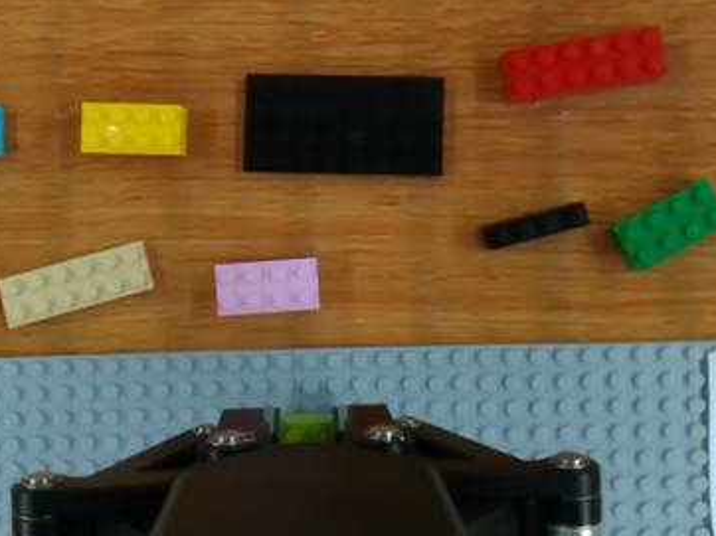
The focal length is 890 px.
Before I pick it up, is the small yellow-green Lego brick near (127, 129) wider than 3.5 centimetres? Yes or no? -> No.
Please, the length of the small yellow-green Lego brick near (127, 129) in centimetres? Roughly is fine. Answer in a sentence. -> My estimate is 3 centimetres.
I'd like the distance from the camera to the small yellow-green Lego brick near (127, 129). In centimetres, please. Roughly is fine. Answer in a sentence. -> I'd estimate 28 centimetres.
